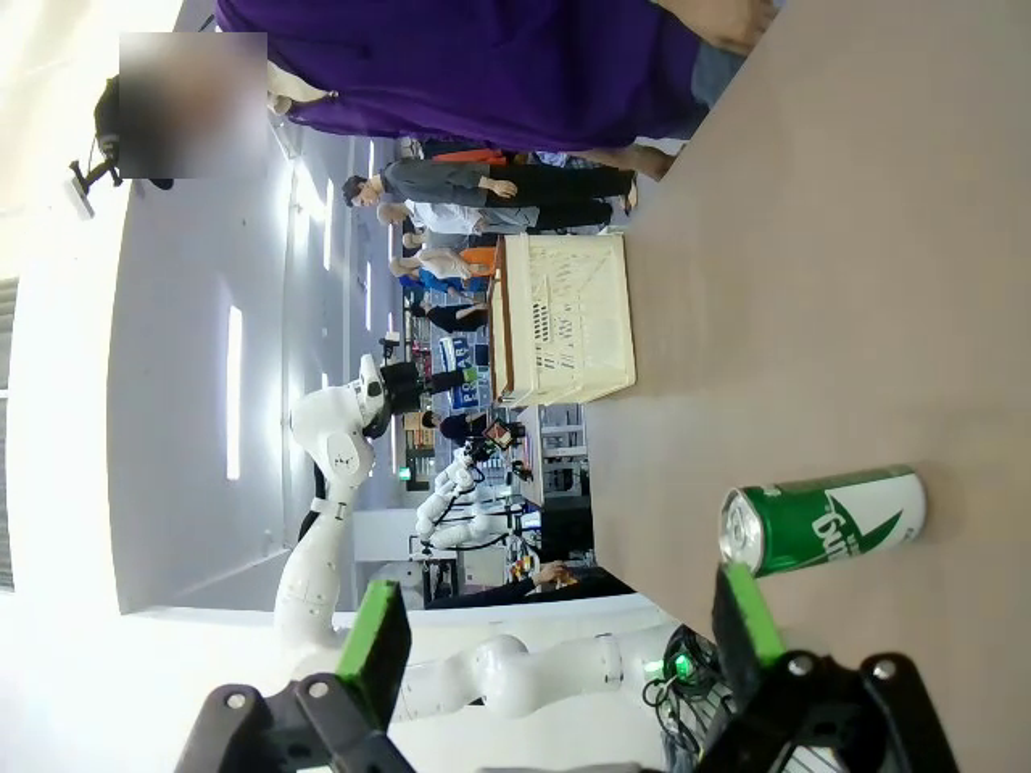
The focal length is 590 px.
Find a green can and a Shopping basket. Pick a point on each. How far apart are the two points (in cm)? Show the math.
Green can: at (823, 517), depth ~ 27.8 cm
Shopping basket: at (563, 322), depth ~ 83.4 cm
Offset in the image plane ~ 19.6 cm
Depth offset = 83.4 - 27.8 = 55.6 cm
Straight-line distance = sqrt(offset in the image plane**2 + depth offset**2) = sqrt(19.6**2 + 55.6**2) = 59.0 cm
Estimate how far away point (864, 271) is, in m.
0.362
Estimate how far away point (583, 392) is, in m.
0.891
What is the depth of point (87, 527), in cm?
168.5
